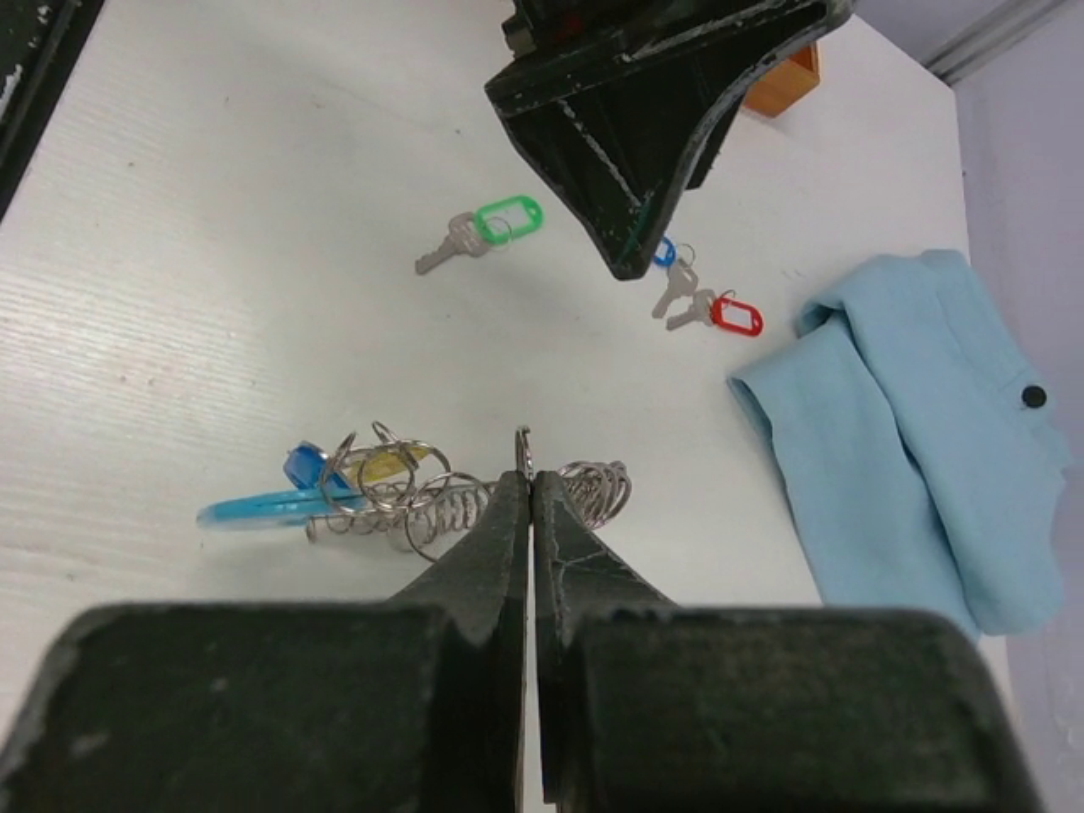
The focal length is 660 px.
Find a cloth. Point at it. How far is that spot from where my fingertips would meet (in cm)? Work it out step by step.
Where the fingertips would meet: pixel (533, 483), depth: about 14.9 cm
Cloth: pixel (920, 466), depth: about 43.3 cm
Forward = object depth - fingertip depth = 43.3 - 14.9 = 28.4 cm
Right of the fingertips: about 25.2 cm
Down from the fingertips: about 2.1 cm
Distance = sqrt(forward^2 + right^2 + down^2) = sqrt(28.4^2 + 25.2^2 + 2.1^2) = 38.0 cm
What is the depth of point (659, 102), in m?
0.180
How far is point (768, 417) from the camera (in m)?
0.416
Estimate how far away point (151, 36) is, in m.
0.309
